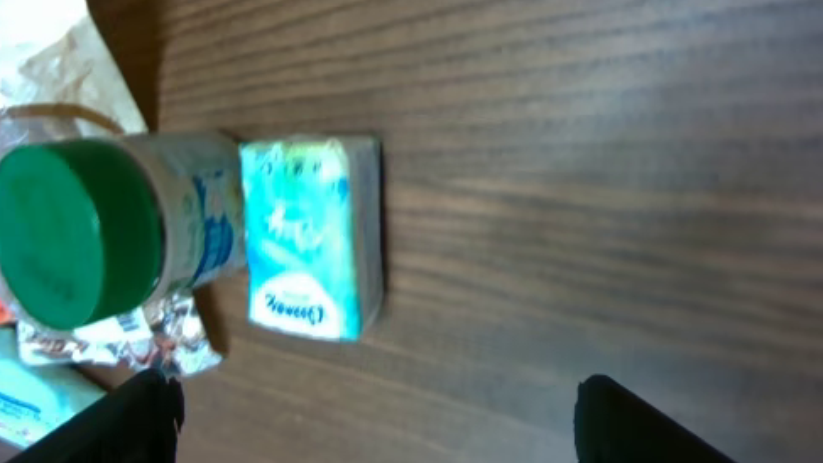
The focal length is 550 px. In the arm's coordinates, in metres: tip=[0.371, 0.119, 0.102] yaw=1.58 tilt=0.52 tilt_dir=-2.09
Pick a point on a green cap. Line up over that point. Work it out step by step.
Green cap: at (73, 205)
Going straight down, the gripper lands at: (530, 253)
Gap right in the image ≈ -0.128 m
Gap up in the image ≈ 0.019 m
Image right, in the arm's axes = (cos(yaw), sin(yaw)) = (cos(1.58), sin(1.58)) = (-0.009, 1.000)
Image up, in the arm's axes = (-sin(yaw), cos(yaw)) = (-1.000, -0.009)
Move = gap right · image right + gap up · image up = -0.128 · (-0.009, 1.000) + 0.019 · (-1.000, -0.009) = (-0.018, -0.128) m
Goal = tip + move = (0.371, 0.119) + (-0.018, -0.128) = (0.353, -0.009) m
Distance to move = √((-0.018)² + (-0.128)²) = 0.129 m
Lined up to begin with (within 0.02 m)? 0.129 ≥ 0.02, so no
